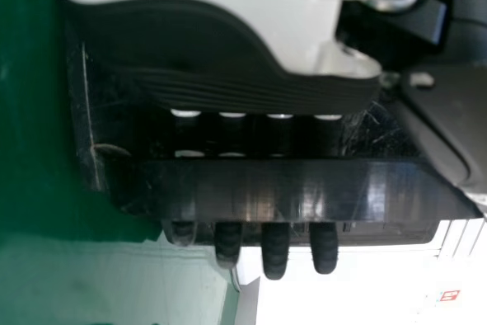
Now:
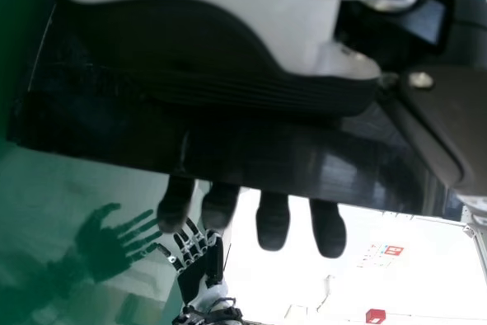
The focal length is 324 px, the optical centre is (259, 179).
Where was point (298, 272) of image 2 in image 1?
out of view
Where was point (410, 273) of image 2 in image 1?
[470, 314]
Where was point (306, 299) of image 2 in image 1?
out of view
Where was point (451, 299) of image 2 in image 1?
out of view
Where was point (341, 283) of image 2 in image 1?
out of view
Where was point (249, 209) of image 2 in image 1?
[278, 287]
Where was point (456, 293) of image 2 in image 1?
out of view
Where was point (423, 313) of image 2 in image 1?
out of view
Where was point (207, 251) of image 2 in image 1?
out of view
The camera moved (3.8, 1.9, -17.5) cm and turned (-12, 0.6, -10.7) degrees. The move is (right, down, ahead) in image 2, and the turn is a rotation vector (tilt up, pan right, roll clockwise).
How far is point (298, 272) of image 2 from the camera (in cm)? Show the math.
Same point in image 1: out of view, so can't triangulate
Depth ≈ 136.5 cm
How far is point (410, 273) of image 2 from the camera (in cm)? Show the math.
Same point in image 1: (470, 314)
Lens distortion: too large to triangulate
Depth ≈ 127.1 cm
